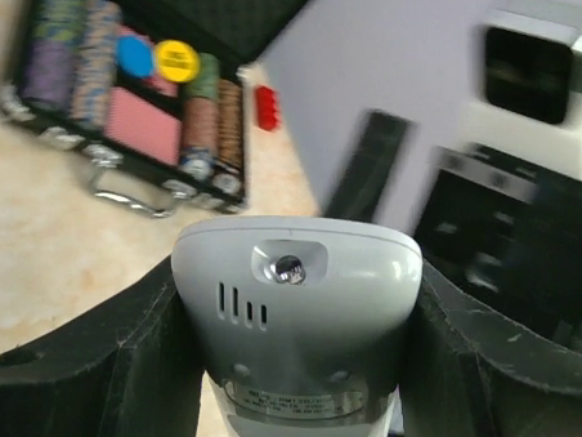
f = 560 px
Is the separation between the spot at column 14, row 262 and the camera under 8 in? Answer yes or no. no
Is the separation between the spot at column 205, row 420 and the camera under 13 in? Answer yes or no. no
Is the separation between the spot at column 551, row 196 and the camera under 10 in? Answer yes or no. yes
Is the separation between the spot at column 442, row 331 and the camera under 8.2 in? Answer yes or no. yes
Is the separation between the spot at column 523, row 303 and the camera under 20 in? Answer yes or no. yes
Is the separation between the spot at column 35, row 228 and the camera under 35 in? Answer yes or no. yes
